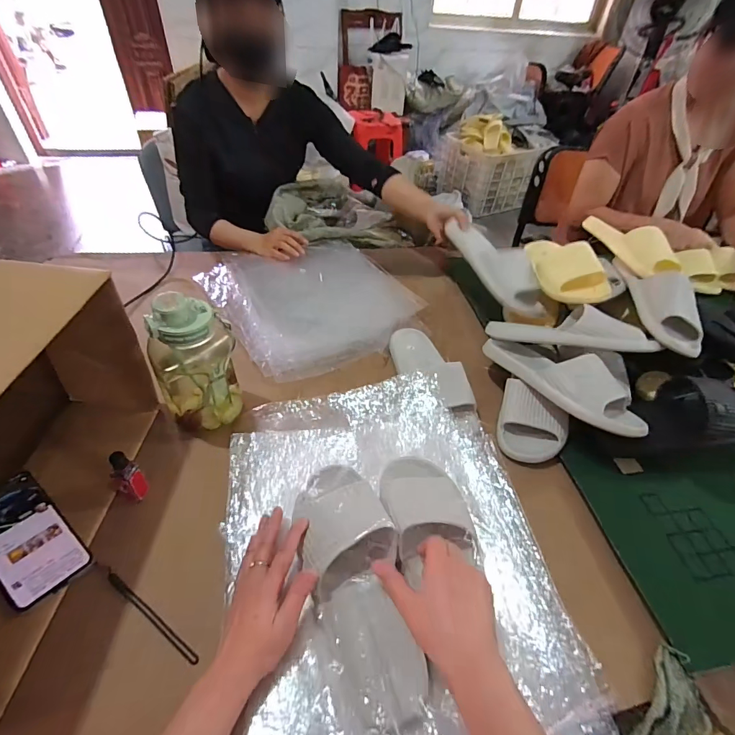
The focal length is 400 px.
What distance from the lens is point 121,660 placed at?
40.9cm

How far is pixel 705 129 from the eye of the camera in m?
1.050

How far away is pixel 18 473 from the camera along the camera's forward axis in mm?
511

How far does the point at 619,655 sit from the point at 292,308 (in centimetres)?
74.0

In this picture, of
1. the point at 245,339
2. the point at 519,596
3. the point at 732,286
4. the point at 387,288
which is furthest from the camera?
the point at 732,286

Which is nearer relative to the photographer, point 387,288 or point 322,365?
point 322,365

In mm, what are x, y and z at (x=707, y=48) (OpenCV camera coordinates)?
(823, -773, 971)

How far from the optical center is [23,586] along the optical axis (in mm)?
425

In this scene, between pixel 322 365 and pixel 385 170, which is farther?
pixel 385 170

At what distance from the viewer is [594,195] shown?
1167 mm

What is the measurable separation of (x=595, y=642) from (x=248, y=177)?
1149mm

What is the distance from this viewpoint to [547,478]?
1.941 feet

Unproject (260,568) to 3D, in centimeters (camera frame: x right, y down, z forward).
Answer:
(-11.9, 22.4, 44.5)

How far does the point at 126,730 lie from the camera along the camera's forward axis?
0.380 m

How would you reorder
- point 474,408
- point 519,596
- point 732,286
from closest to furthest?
point 519,596 → point 474,408 → point 732,286

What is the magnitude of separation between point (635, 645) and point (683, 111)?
1258mm

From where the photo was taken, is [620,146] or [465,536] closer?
[465,536]

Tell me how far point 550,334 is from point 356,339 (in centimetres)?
35.9

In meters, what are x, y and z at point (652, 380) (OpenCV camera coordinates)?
(0.524, 0.023, 0.737)

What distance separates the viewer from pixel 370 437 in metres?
0.605

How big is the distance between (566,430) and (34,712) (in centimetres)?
71.7

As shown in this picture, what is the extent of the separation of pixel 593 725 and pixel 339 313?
709mm

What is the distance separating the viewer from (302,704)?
392mm
